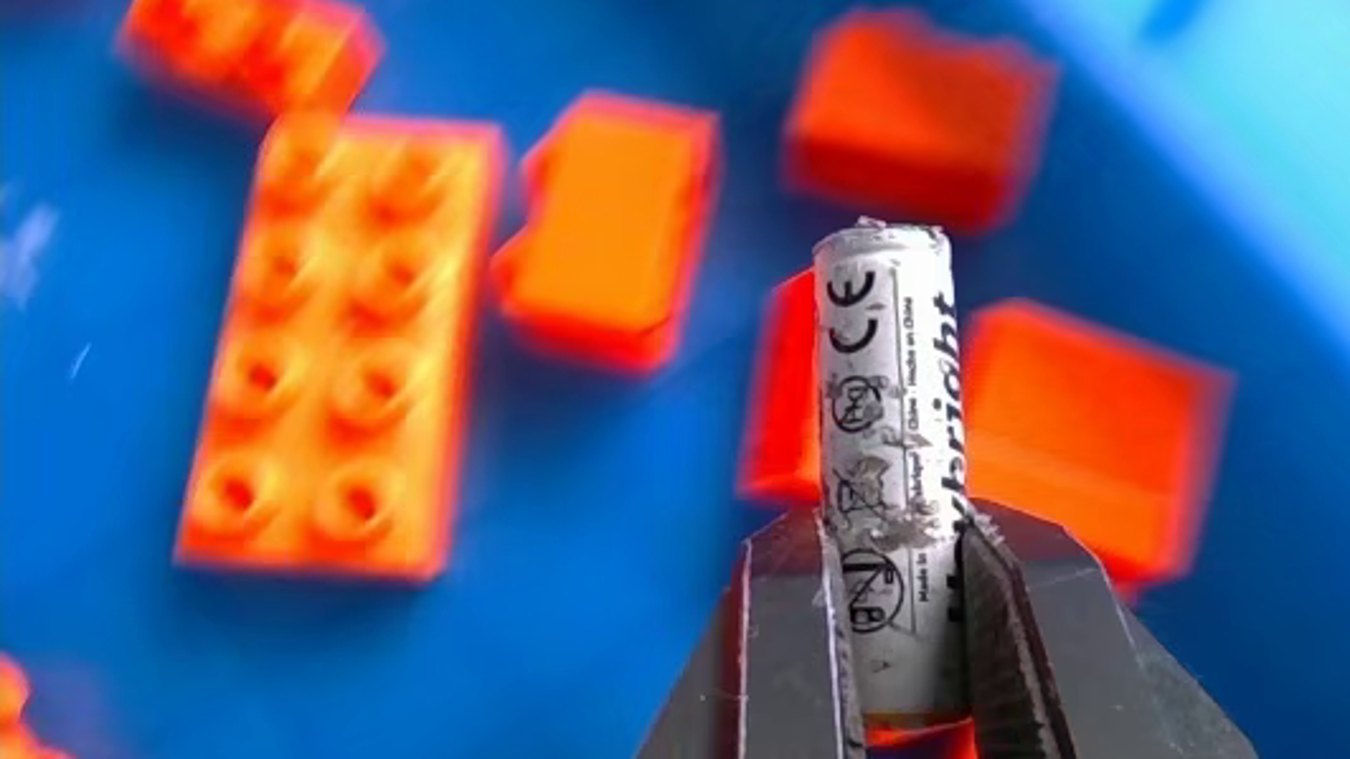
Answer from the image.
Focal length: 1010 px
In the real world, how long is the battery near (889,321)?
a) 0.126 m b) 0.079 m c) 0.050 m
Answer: c
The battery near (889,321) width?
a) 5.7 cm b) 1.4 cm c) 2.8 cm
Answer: b
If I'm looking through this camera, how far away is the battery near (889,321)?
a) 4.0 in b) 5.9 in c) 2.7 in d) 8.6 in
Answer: a
